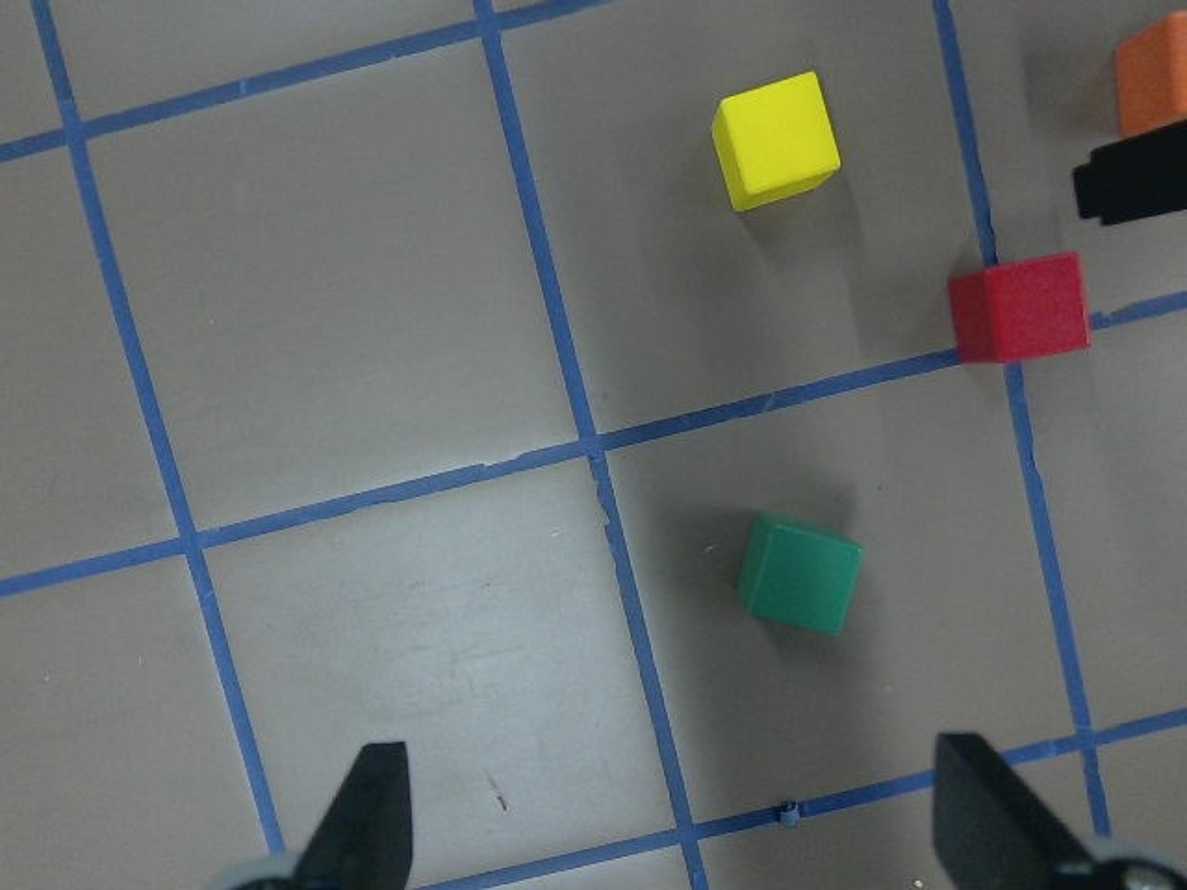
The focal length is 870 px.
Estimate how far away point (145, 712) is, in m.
0.516
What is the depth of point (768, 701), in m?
0.512
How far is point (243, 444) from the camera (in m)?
0.494
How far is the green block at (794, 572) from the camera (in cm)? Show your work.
Real size: about 5.8 cm
Edges: (744, 560), (852, 588)
Apparent size = sqrt((852 - 744)^2 + (588 - 560)^2) = 112 px
Distance = focal length * real size / apparent size = 870 * 5.8 / 112 = 45.1 cm
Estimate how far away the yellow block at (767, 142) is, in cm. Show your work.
Real size: about 5.7 cm
Edges: (719, 158), (829, 124)
Apparent size = sqrt((829 - 719)^2 + (158 - 124)^2) = 115 px
Distance = focal length * real size / apparent size = 870 * 5.7 / 115 = 43.1 cm
